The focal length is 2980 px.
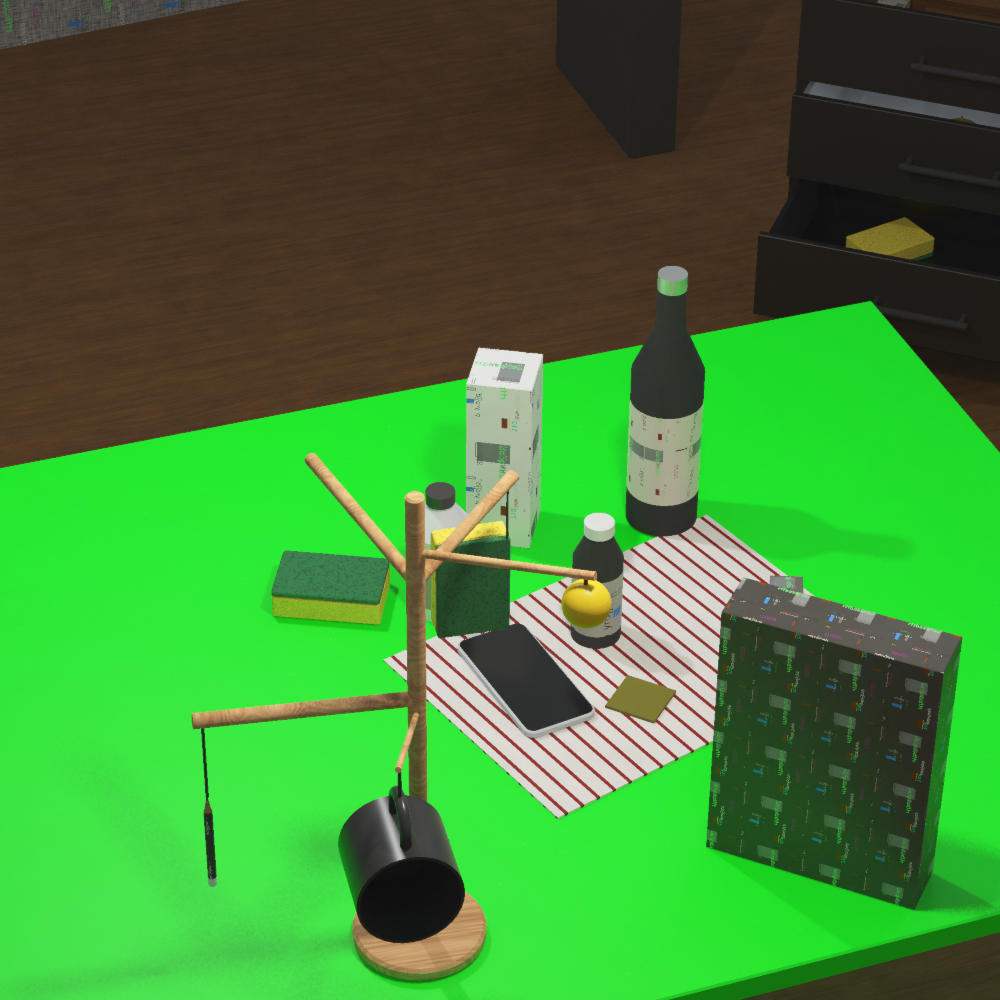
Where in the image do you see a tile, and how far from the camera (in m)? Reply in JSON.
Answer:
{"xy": [640, 699], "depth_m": 2.914}

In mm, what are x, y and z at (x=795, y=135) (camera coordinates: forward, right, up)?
(4338, 430, 531)

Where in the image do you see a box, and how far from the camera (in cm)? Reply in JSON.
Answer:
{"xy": [505, 436], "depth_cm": 304.1}

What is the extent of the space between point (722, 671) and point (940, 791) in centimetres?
22.7

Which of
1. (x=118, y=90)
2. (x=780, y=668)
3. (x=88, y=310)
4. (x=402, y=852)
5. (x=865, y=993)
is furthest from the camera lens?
(x=118, y=90)

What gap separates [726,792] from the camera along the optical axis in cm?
270.4

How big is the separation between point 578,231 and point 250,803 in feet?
7.314

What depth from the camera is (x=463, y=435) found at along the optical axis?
10.780ft

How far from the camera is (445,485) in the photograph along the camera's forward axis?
296.9cm

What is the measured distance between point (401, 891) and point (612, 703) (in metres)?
0.482

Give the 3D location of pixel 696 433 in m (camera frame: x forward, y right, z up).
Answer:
(3.075, 0.203, 0.069)

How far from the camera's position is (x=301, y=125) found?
202.86 inches

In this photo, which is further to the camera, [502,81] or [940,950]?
[502,81]

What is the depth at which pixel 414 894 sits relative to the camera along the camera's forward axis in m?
2.479

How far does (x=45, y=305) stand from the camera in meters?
4.680

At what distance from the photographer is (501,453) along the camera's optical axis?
10.020ft

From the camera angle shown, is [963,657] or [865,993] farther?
[865,993]

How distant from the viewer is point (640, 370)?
3036mm

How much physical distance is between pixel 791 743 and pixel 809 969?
0.201 m
